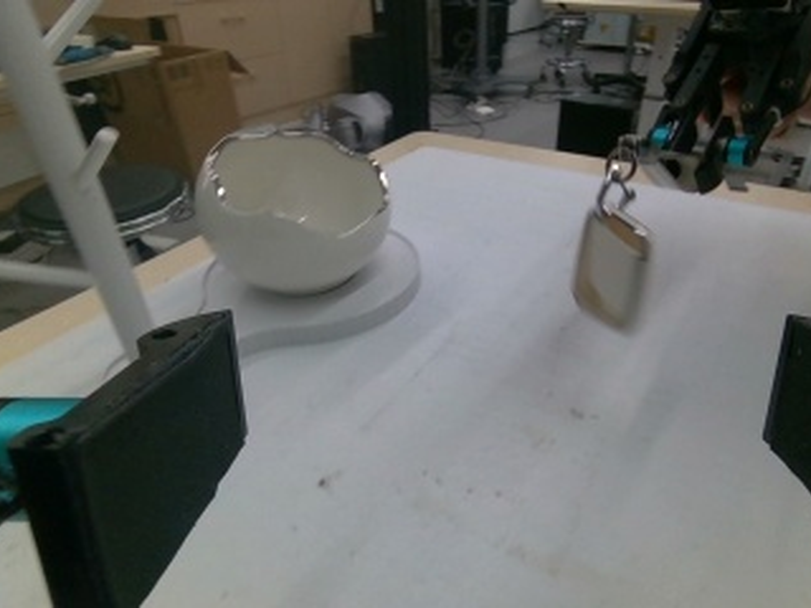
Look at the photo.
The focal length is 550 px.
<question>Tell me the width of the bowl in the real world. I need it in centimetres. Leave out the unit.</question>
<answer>12.6</answer>
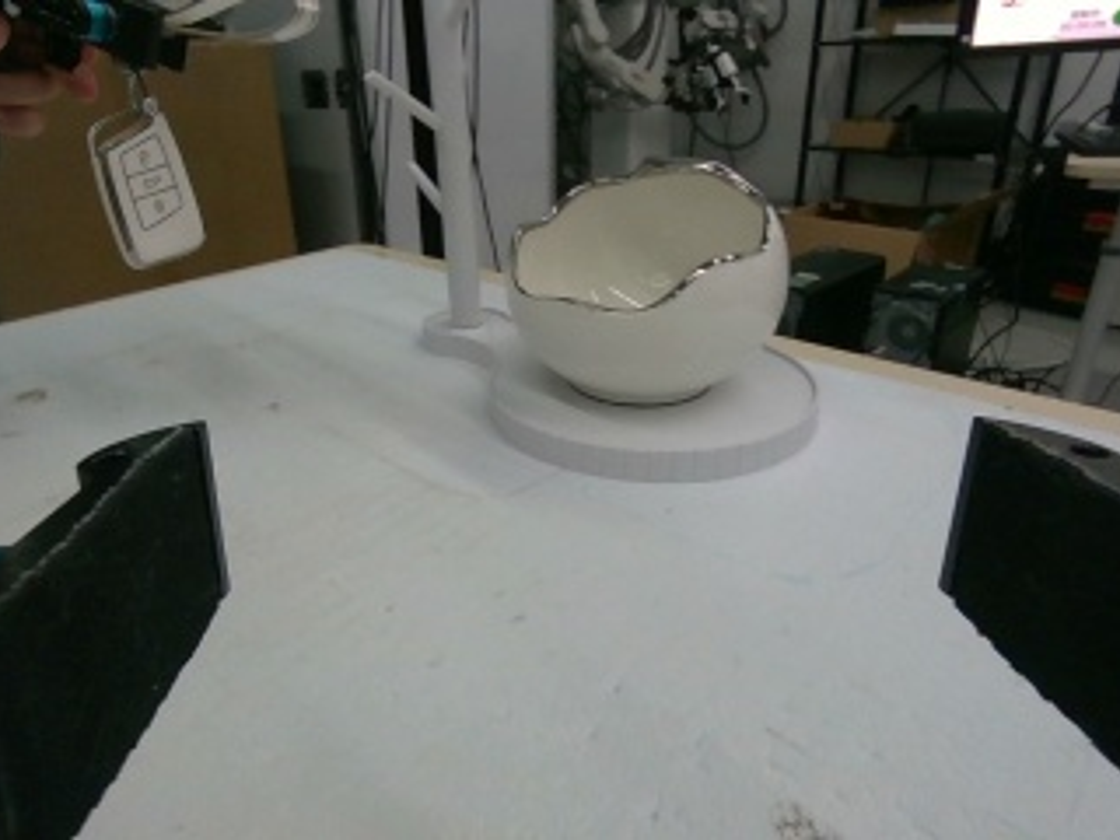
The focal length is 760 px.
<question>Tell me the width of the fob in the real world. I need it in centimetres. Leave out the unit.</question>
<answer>3.4</answer>
